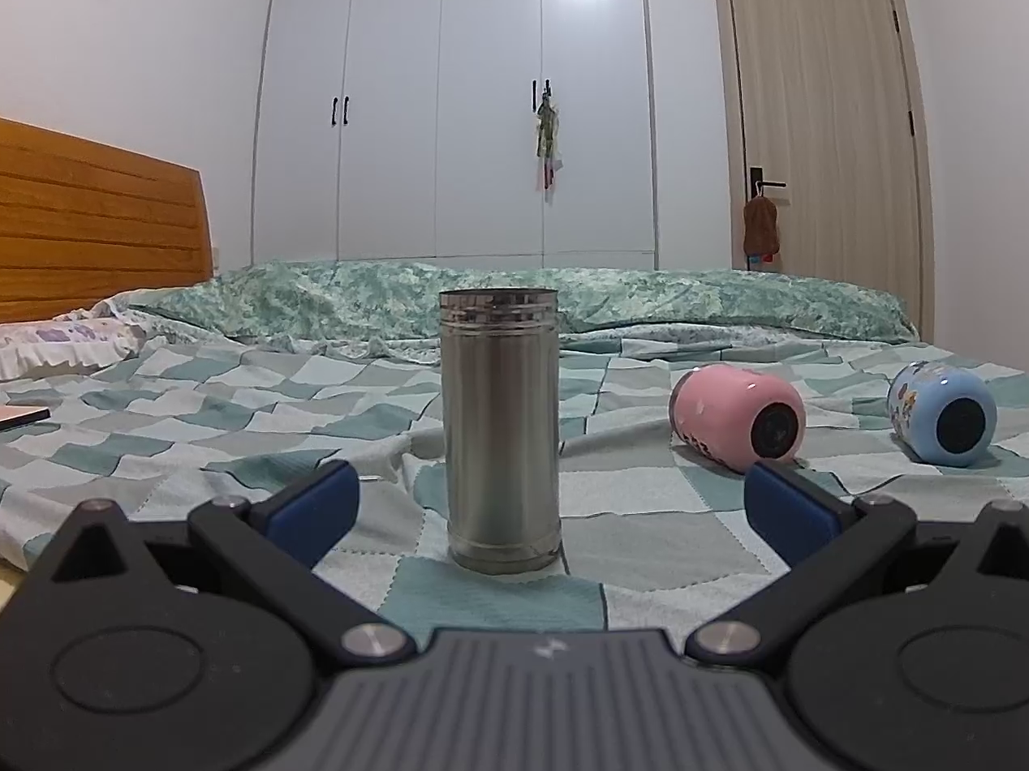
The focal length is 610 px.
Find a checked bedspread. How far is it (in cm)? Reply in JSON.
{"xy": [639, 529], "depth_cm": 34.6}
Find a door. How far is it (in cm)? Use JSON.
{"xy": [826, 116], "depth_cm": 229.0}
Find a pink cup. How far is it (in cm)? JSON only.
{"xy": [737, 417], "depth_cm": 44.8}
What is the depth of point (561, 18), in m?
2.339
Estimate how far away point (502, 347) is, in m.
0.295
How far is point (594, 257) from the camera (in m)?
2.371
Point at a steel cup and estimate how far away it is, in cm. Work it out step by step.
Position in the image: (499, 428)
Opposite edges: (443, 432), (558, 429)
Size in pixels = √((558 - 443)² + (432 - 429)²) = 115 px
Actual size ≈ 6.0 cm
Distance = focal length · actual size / size in pixels = 610 · 6.0 / 115 = 31.8 cm
